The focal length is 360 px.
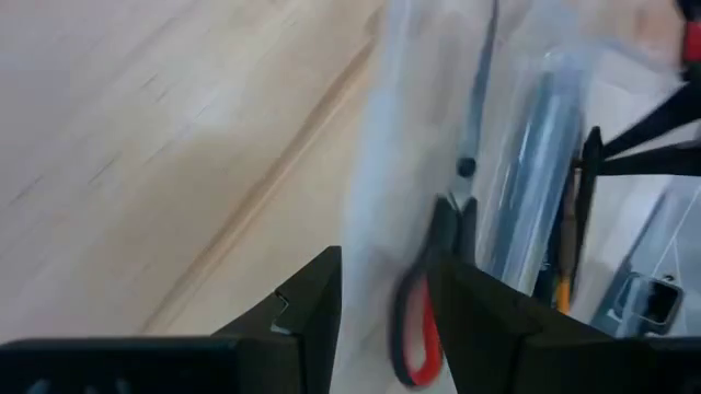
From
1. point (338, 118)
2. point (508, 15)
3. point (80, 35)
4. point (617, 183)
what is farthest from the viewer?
point (617, 183)

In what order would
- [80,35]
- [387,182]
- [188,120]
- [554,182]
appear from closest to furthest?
[80,35] < [188,120] < [387,182] < [554,182]

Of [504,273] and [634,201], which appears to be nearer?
[504,273]

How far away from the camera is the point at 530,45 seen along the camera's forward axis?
224 millimetres

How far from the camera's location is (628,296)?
0.383 meters

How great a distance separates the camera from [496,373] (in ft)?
0.216

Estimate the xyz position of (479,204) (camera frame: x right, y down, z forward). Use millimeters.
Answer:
(80, 2, 225)

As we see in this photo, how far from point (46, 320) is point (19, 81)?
0.244 ft

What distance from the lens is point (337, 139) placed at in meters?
0.160

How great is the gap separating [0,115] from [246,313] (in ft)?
0.317

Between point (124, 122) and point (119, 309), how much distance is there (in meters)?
0.066

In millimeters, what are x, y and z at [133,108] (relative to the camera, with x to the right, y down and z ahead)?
(-72, -30, 115)

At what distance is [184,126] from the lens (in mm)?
125

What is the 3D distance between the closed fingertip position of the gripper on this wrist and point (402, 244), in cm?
9.0

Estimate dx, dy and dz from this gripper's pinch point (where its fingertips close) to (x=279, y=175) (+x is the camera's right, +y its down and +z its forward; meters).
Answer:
(-0.041, -0.030, 0.039)

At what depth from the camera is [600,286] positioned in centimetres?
37.7

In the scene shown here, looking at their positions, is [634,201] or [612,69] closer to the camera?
[612,69]

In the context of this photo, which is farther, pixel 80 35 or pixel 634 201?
pixel 634 201

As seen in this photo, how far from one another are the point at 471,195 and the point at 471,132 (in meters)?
0.039

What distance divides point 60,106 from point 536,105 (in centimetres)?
25.5

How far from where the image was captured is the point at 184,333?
140 millimetres

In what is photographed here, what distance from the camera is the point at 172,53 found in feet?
0.387

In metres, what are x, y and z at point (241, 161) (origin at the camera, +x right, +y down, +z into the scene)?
(-0.044, -0.015, 0.138)

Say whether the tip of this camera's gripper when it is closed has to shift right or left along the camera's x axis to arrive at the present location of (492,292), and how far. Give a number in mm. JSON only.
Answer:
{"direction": "right", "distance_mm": 19}

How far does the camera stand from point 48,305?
0.114 meters

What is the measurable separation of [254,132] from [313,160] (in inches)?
1.13

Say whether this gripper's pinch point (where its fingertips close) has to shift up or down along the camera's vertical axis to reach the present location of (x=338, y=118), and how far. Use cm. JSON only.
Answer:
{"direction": "up", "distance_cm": 5.6}
